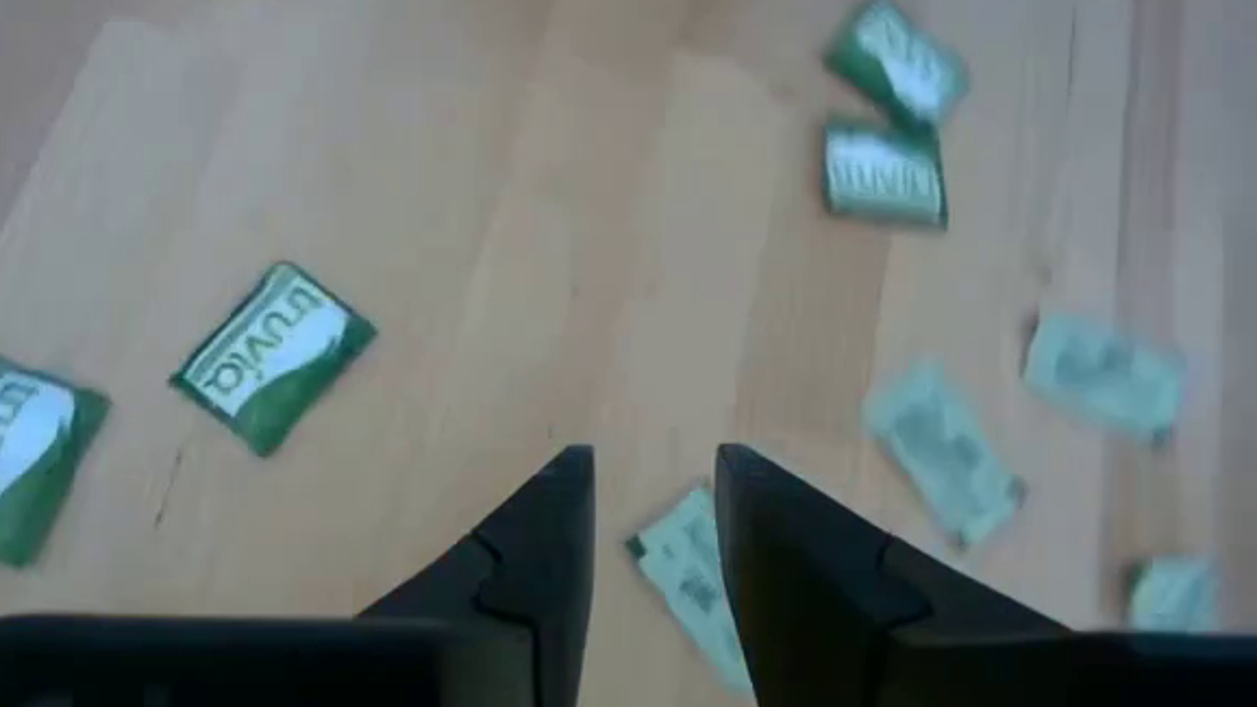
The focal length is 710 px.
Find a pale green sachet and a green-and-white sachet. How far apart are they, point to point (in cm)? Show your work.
Pale green sachet: pixel (921, 420), depth ≈ 24.6 cm
Green-and-white sachet: pixel (279, 353), depth ≈ 21.6 cm
Difference across the image ≈ 21.4 cm
Depth difference = 24.6 - 21.6 = 3.0 cm
Total distance = sqrt(difference across the image^2 + depth difference^2) = sqrt(21.4^2 + 3.0^2) = 21.6 cm
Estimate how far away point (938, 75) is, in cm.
27.6
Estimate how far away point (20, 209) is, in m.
0.213
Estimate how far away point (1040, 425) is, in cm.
25.3
